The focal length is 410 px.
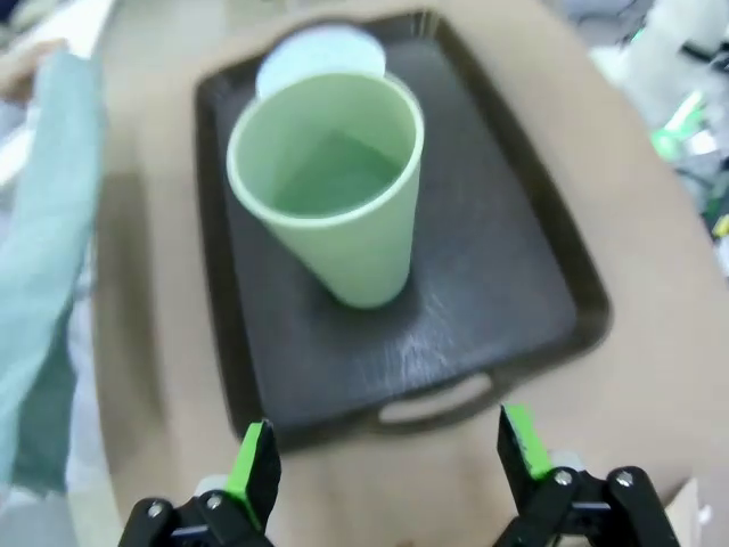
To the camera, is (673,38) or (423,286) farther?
(673,38)

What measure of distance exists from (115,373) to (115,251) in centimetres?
12.5

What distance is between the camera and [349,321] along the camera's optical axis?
310 mm

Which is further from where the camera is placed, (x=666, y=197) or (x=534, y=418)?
(x=666, y=197)

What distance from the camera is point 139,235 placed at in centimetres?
36.9

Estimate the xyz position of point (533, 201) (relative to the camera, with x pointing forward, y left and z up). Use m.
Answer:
(0.320, -0.140, 0.065)

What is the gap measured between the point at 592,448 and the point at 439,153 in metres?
0.28

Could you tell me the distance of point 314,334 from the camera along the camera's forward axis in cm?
31.1

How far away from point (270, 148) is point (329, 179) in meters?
0.06

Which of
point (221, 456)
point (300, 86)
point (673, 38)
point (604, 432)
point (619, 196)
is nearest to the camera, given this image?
point (300, 86)

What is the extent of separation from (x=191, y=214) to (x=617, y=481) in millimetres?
383

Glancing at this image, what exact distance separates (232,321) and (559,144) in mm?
330

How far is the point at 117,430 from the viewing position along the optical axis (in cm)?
30.4

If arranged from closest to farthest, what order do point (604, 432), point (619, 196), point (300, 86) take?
point (300, 86)
point (604, 432)
point (619, 196)

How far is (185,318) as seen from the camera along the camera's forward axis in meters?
0.33

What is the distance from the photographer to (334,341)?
307 mm

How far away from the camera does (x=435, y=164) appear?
0.35 m

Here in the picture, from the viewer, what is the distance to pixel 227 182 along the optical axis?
0.37 meters

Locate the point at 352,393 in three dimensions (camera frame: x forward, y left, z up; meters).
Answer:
(0.292, 0.009, -0.083)

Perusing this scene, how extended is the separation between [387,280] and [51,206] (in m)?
0.25

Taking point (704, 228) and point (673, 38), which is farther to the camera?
point (673, 38)

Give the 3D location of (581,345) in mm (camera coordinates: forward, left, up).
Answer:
(265, -155, -47)

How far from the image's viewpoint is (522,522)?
7.5cm
